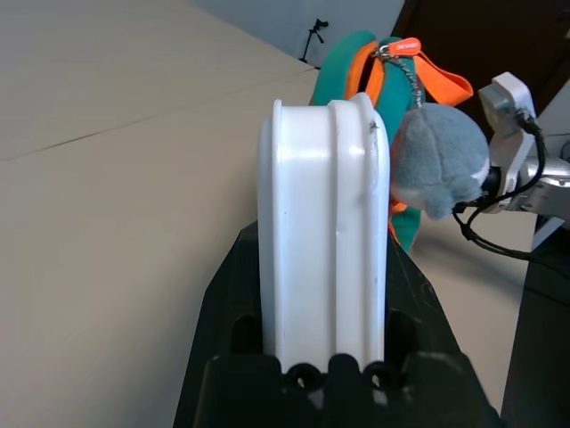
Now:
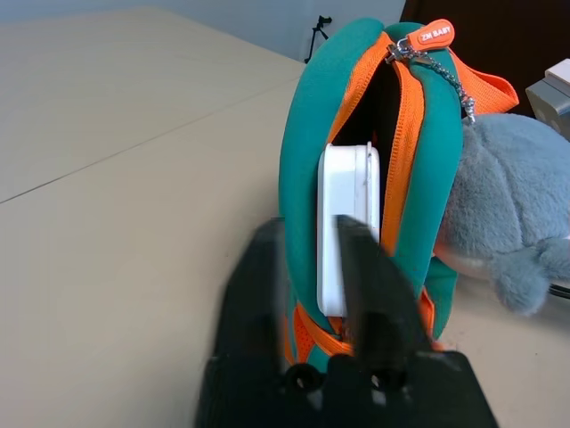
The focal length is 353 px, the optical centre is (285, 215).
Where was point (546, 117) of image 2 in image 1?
[490, 112]
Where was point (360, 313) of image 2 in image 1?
on the gripper
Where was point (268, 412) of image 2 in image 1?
on the gripper
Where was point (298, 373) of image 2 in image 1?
on the gripper
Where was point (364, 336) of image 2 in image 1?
on the gripper
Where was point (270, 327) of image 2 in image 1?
on the gripper
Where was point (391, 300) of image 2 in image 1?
on the gripper
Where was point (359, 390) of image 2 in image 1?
on the gripper
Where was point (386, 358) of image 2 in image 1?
on the gripper
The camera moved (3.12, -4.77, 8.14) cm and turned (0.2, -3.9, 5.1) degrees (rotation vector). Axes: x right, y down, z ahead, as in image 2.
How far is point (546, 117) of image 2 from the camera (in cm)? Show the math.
In image 1: (490, 112)
Lens distortion: small
Without the rotation = (490, 112) rotated by (-0.2, 3.9, -5.1) degrees = (513, 89)
Shift in x = 513 − 546 = -33 px
Pixels from centre = 513 − 285 = 228 px
Depth = (focal length × move right − pixels from centre × move ahead) / shift = (353 × 3.12 − 228 × 8.14) / (-33) = (1101.36 − 1855.92) / (-33) = -754.56 / (-33) = 22.9 cm
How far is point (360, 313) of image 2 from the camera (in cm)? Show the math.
In image 1: it moves with the camera, so can't triangulate
Depth by eye ≈ 8.1 cm
